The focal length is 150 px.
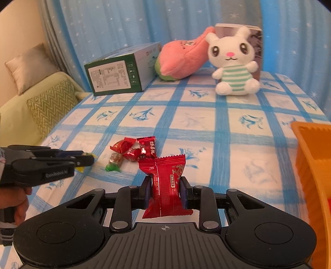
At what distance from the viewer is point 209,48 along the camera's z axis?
1.144ft

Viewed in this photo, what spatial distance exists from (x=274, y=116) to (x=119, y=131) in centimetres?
36.0

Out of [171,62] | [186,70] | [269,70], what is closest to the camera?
[171,62]

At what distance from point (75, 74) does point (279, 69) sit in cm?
150.8

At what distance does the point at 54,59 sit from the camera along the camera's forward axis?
3.366ft

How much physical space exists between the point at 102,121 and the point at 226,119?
11.99 inches

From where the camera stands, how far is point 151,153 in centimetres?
26.4

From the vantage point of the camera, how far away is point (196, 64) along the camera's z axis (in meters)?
0.444

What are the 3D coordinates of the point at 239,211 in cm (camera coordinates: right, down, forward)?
(3.6, 3.3, 6.4)

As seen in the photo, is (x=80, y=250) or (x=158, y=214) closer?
(x=80, y=250)

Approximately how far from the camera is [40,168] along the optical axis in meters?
0.124

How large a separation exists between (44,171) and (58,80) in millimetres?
1280

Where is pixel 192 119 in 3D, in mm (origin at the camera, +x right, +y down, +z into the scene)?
(59, -51, 326)

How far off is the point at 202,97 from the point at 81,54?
1.166 metres

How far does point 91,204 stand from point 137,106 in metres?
0.360

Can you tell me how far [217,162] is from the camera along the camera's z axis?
9.41 inches

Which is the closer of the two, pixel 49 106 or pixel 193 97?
pixel 193 97

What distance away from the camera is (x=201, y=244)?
0.046 metres

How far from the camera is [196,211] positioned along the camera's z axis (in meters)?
0.168

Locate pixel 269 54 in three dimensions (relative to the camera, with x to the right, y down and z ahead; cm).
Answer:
(44.5, -37.6, 47.0)

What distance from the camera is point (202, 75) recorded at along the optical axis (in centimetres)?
50.8

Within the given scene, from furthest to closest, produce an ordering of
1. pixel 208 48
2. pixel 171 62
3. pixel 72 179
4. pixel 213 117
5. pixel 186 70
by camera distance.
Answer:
pixel 186 70, pixel 171 62, pixel 208 48, pixel 213 117, pixel 72 179

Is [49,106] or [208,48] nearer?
[208,48]
